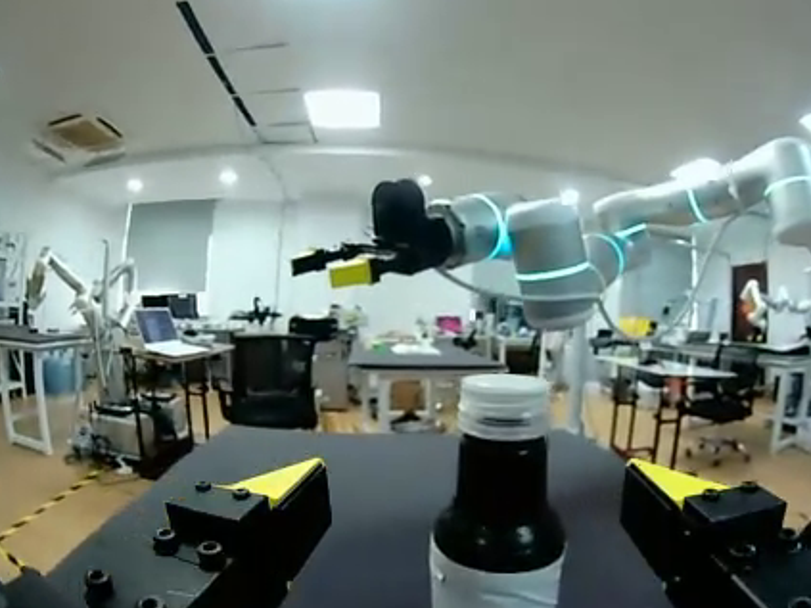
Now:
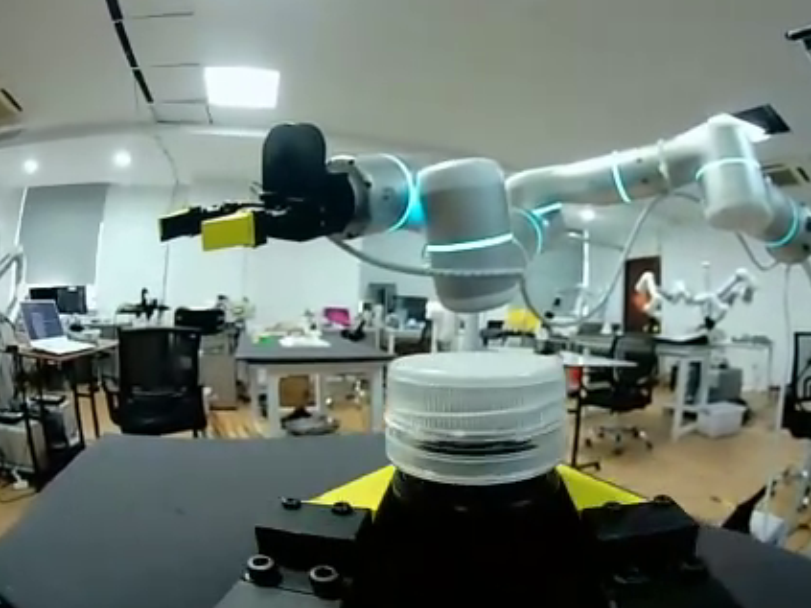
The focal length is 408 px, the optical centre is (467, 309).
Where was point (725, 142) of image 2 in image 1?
[790, 161]
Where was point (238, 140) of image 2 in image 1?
[345, 158]
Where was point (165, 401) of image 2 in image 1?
[277, 401]
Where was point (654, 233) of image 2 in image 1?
[760, 237]
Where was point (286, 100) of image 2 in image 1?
[389, 118]
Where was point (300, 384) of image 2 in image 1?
[411, 389]
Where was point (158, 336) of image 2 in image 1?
[271, 342]
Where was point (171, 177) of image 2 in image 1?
[280, 193]
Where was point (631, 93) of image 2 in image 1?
[721, 97]
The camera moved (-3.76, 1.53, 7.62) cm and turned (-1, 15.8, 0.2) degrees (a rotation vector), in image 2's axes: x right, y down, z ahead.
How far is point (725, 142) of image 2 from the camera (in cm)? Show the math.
In image 1: (790, 161)
Lens distortion: too large to triangulate
Depth ≈ 49.9 cm
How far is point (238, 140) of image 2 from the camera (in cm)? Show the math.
In image 1: (345, 158)
Lens distortion: too large to triangulate
Depth ≈ 226.2 cm
